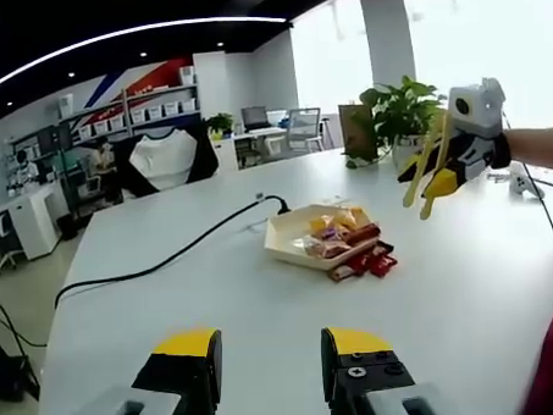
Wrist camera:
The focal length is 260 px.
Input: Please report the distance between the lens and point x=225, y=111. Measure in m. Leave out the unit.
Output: 4.66
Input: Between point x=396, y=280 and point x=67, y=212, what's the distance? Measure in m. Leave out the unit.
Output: 3.94
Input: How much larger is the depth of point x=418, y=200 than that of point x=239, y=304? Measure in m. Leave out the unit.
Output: 0.26
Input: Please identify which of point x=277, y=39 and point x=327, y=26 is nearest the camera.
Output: point x=327, y=26
